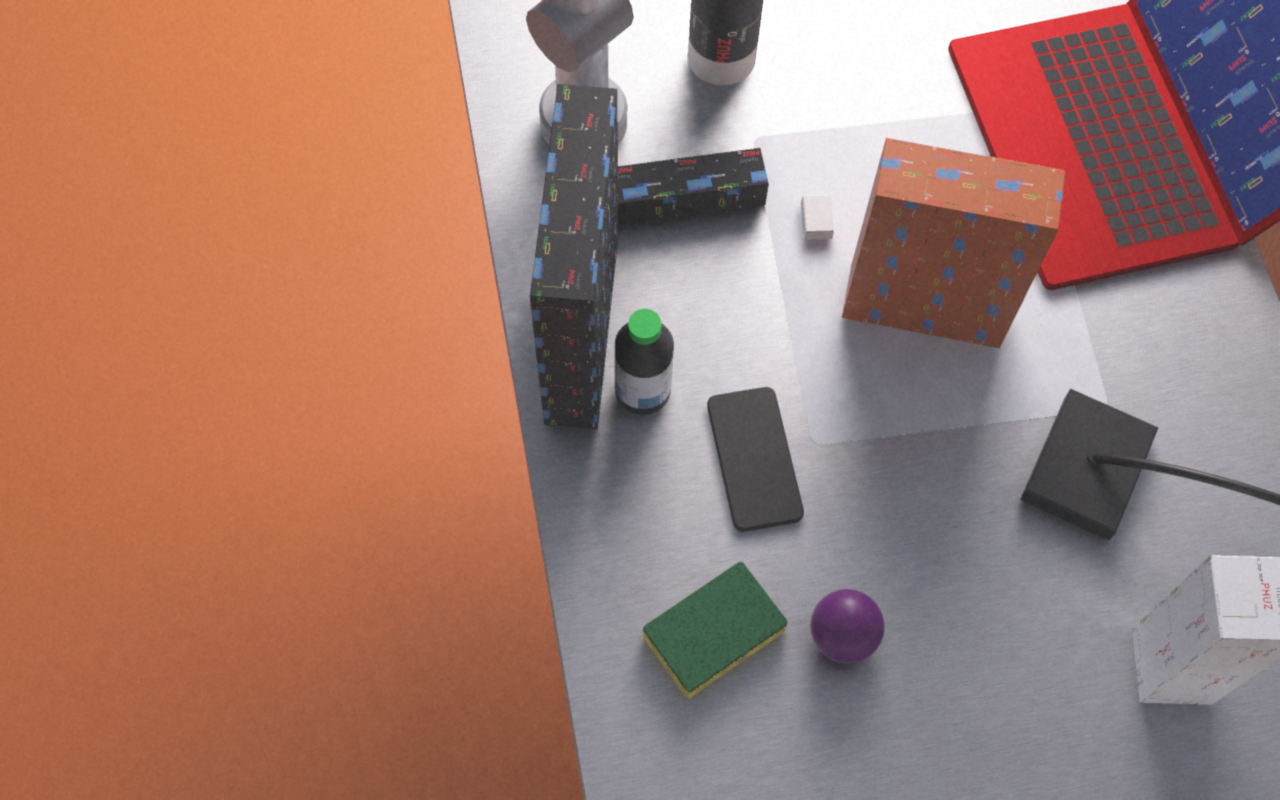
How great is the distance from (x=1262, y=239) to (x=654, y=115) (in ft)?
2.797

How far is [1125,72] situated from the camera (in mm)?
1701

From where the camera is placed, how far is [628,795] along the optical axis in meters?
1.393

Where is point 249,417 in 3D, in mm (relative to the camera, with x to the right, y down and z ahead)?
(-555, 25, 2240)

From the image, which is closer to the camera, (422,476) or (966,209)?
(966,209)

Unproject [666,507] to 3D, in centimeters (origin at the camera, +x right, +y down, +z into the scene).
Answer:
(2.5, 10.3, 150.4)

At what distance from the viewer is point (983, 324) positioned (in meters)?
1.539

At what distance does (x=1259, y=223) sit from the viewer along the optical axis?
1598mm

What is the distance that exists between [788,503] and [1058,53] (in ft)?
1.989

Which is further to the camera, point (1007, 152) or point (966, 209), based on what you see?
point (1007, 152)

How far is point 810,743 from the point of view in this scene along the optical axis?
55.64 inches

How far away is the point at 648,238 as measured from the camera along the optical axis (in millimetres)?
1625

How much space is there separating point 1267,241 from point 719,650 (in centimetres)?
102.5

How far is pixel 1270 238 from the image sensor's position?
6.546ft

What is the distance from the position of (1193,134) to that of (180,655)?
141.5 cm

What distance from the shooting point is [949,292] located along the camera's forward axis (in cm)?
149.8
